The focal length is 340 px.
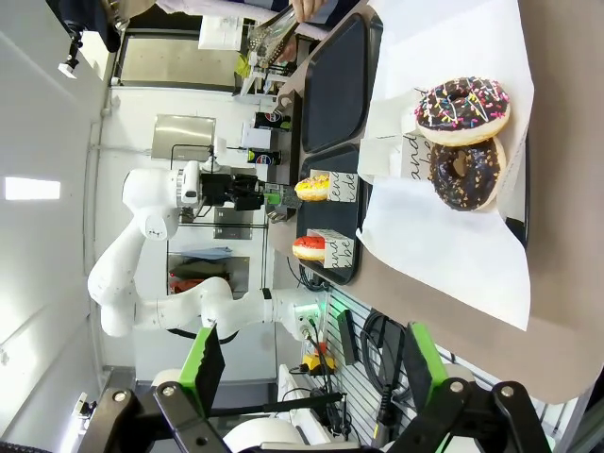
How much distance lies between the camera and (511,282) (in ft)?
0.90

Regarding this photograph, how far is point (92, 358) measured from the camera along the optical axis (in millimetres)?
2433

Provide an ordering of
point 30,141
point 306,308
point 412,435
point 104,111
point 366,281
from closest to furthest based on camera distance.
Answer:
point 412,435 → point 366,281 → point 306,308 → point 30,141 → point 104,111

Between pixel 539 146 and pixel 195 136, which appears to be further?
pixel 195 136

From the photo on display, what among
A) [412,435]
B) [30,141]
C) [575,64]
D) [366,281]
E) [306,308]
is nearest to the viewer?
[412,435]

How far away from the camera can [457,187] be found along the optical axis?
12.06 inches

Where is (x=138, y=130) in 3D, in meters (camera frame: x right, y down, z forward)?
(-1.463, -0.912, 2.709)

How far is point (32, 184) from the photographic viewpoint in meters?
1.61

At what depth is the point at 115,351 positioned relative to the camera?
2772 mm

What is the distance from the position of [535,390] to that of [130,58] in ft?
11.77

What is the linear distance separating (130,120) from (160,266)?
53.13 inches

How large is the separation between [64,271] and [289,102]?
85.39 inches

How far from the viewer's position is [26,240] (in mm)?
1577

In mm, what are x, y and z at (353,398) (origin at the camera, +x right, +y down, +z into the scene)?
(141, 460, 868)

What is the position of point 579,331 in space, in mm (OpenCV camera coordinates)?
(234, 83, 211)

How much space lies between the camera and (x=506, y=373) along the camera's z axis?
28.2 cm

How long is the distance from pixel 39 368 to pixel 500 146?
8.009 feet

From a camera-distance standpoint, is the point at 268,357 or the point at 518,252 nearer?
the point at 518,252

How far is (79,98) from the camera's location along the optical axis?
208.2 cm

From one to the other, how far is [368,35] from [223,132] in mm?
2574

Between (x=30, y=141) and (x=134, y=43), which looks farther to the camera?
(x=134, y=43)

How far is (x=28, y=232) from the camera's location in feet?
5.25

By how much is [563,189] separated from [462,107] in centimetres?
11.7
